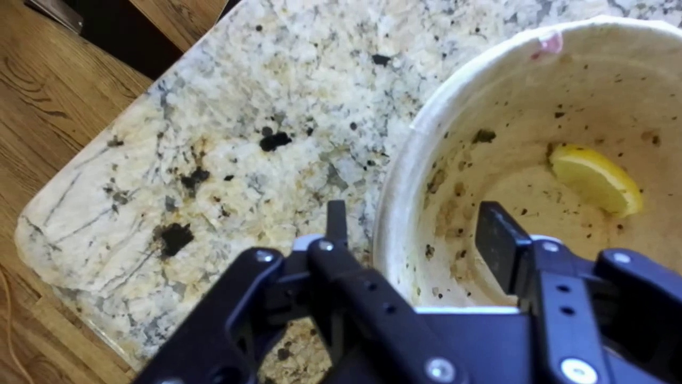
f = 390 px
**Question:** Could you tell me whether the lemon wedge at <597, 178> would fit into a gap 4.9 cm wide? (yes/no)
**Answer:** yes

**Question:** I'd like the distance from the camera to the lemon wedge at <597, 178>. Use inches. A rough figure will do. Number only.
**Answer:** 8

